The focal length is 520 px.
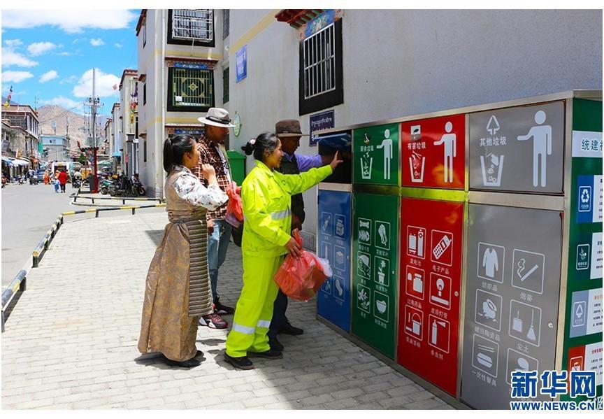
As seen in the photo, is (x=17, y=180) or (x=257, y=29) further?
(x=17, y=180)

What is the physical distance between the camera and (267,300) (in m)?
4.29

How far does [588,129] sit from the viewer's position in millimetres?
2689

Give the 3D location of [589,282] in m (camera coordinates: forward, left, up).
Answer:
(2.76, -1.52, -0.39)

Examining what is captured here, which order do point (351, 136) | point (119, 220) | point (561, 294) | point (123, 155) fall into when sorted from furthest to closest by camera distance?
1. point (123, 155)
2. point (119, 220)
3. point (351, 136)
4. point (561, 294)

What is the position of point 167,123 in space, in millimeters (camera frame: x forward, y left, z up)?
(22188, 5716, 3652)

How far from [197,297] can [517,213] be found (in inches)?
95.6

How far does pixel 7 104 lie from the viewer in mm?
73438

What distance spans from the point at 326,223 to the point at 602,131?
9.11 ft

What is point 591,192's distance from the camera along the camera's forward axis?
2.72 meters

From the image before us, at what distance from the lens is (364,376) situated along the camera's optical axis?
398 cm

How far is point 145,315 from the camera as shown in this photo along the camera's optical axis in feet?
13.8

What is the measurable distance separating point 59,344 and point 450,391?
3.47 metres

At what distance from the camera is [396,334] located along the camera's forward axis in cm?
406

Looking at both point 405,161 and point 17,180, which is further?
point 17,180

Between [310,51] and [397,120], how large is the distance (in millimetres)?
4569

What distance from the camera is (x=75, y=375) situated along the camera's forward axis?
4062 millimetres

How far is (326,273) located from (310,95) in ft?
15.0

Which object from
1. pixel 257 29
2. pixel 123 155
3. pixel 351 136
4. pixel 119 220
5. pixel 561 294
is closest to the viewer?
pixel 561 294

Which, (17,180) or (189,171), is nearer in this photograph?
(189,171)

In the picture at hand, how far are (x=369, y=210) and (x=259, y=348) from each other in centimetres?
147

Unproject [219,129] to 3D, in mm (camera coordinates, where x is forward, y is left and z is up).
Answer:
(4883, 768, 752)

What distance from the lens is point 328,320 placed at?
5188mm
